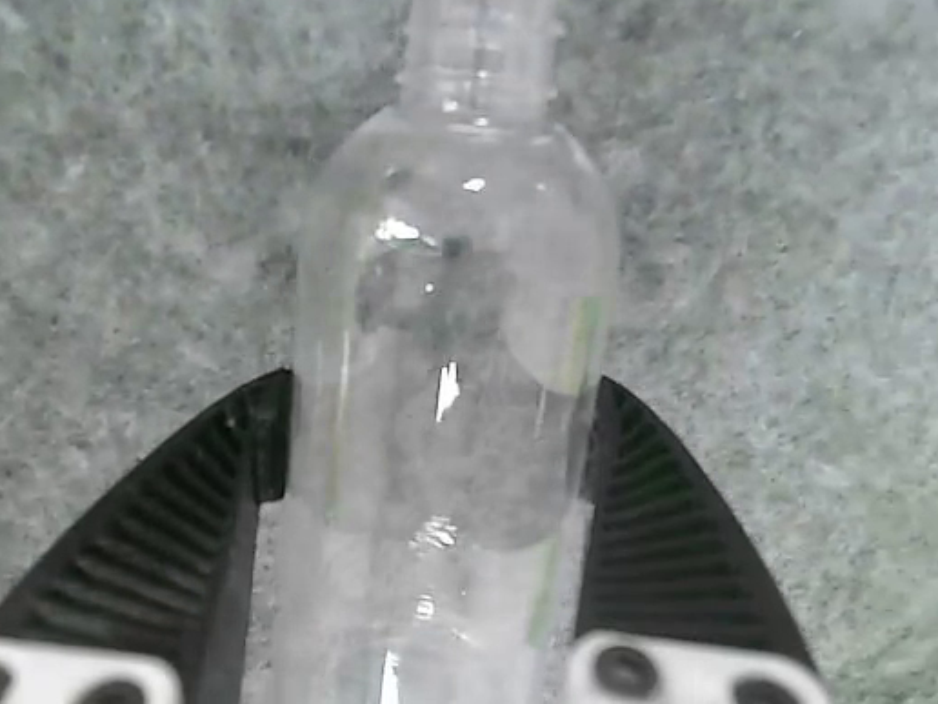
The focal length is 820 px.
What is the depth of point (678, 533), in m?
0.096
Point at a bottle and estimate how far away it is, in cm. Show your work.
Position in the image: (459, 253)
Endpoints: (297, 336), (598, 359)
Span in the image = √((598 - 297)² + (359 - 336)²) = 302 px
Actual span ≈ 4.8 cm
Depth = focal length × actual span / span in the image = 820 × 4.8 / 302 = 13.0 cm
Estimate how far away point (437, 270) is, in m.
0.123
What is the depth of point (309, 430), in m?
0.128
